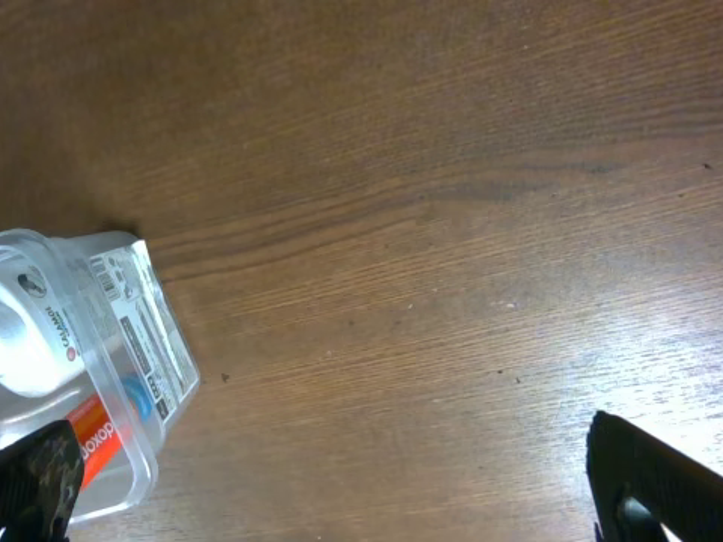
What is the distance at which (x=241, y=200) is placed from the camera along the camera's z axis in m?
0.28

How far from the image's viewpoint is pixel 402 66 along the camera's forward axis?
260 millimetres

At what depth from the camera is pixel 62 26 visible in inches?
10.23

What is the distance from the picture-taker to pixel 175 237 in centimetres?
28.2

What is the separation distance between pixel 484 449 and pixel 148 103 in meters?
0.28

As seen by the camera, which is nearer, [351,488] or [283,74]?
[283,74]

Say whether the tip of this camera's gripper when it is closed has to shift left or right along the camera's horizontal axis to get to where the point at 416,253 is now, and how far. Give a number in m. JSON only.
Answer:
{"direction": "right", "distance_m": 0.040}

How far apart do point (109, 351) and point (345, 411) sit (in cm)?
14.8

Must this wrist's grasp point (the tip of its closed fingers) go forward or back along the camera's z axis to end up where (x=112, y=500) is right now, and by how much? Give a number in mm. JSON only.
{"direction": "forward", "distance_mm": 108}

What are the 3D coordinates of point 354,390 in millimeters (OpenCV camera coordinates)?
(-5, 73, 299)

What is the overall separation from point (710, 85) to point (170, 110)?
0.28 metres

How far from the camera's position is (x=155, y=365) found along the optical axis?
0.24m

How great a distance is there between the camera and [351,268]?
0.928ft

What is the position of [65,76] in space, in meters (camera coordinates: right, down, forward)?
(-0.171, -0.113, 0.265)

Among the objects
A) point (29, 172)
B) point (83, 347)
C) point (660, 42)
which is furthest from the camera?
point (29, 172)

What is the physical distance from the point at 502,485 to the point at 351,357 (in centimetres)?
12.2

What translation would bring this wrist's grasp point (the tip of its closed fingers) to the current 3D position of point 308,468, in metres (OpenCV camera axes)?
(-0.025, 0.092, 0.216)

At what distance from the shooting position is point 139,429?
0.20m

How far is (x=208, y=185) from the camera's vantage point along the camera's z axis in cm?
27.6

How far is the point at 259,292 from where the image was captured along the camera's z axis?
288 millimetres

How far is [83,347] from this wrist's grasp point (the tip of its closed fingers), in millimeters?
146

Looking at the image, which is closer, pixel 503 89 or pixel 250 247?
pixel 503 89

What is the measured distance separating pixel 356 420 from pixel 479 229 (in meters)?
0.14

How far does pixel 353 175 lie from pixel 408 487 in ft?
0.64

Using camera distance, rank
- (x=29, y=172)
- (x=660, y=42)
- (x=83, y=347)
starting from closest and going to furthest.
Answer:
1. (x=83, y=347)
2. (x=660, y=42)
3. (x=29, y=172)

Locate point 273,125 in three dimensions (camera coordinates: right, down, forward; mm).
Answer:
(-49, -81, 268)
